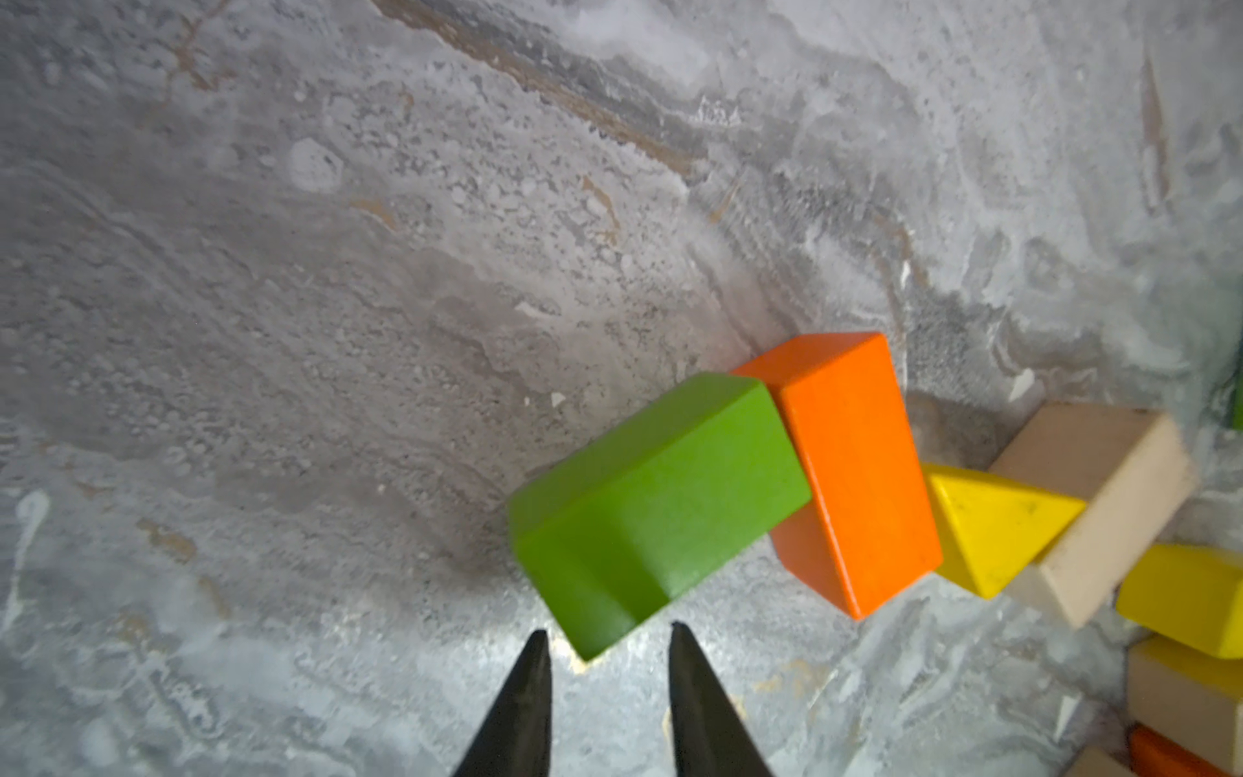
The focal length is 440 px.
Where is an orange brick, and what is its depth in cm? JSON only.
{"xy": [861, 543], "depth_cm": 10.2}
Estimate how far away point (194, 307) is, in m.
0.09
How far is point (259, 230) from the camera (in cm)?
8.9
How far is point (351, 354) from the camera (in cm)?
9.6
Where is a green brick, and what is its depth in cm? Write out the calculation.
Pixel: (658, 503)
Edges: (536, 587), (782, 422)
Apparent size = √((782 - 536)² + (587 - 422)²) = 296 px
Actual size ≈ 5.9 cm
Distance = focal length × actual size / apparent size = 440 × 5.9 / 296 = 8.8 cm
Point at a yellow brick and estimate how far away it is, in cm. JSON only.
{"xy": [999, 519], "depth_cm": 11.2}
